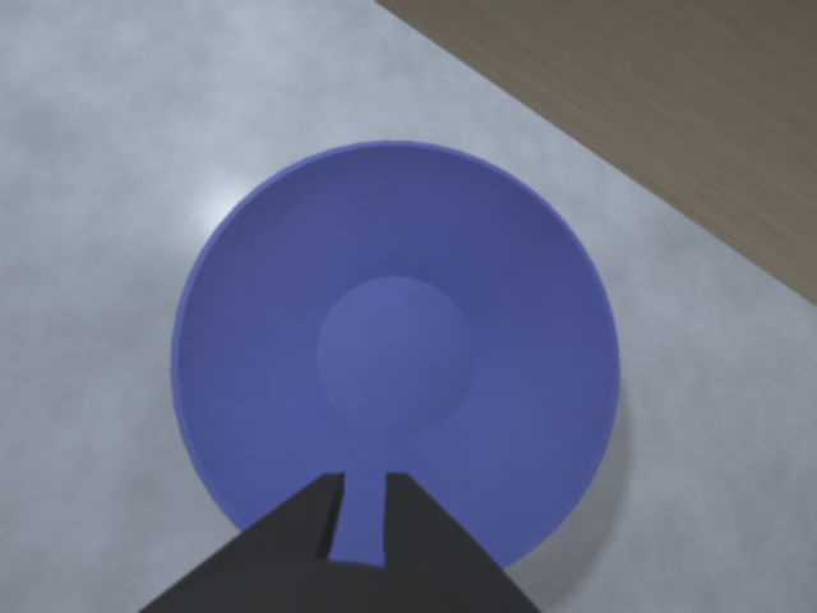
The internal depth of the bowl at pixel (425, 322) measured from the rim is 0.060 meters.
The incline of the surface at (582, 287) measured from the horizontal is 58°.
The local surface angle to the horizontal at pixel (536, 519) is 59°.
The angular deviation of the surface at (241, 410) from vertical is 41°.
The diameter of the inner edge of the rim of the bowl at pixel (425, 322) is 0.209 meters.
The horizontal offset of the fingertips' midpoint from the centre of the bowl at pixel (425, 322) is 0.057 meters.
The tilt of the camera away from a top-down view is 15°.
